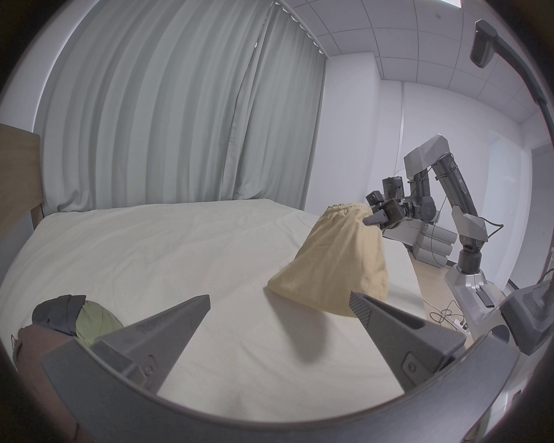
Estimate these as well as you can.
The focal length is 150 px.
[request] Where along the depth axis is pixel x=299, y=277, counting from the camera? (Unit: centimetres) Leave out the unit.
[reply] 29.3
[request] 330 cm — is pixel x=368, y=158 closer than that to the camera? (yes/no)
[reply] Yes
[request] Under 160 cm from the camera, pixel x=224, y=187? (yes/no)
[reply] Yes
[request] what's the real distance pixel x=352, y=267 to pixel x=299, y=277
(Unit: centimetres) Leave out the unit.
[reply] 11.5
